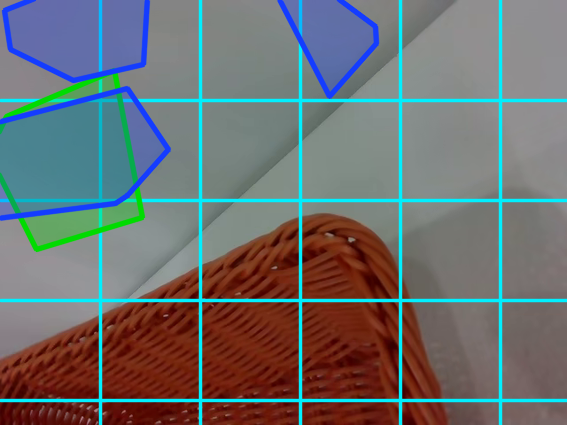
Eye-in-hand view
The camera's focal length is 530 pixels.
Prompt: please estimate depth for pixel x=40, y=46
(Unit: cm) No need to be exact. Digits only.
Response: 36

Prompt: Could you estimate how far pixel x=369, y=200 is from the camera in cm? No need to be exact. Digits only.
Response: 36

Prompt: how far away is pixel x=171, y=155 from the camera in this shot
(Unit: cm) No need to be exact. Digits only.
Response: 46

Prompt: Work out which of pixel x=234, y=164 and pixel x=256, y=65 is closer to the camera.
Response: pixel x=256, y=65

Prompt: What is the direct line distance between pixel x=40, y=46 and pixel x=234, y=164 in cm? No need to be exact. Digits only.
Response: 18

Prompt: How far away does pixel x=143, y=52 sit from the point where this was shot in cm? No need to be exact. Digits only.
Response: 37

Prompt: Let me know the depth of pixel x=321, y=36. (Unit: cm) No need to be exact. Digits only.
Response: 37

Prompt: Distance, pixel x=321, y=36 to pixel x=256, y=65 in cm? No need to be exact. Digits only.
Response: 5

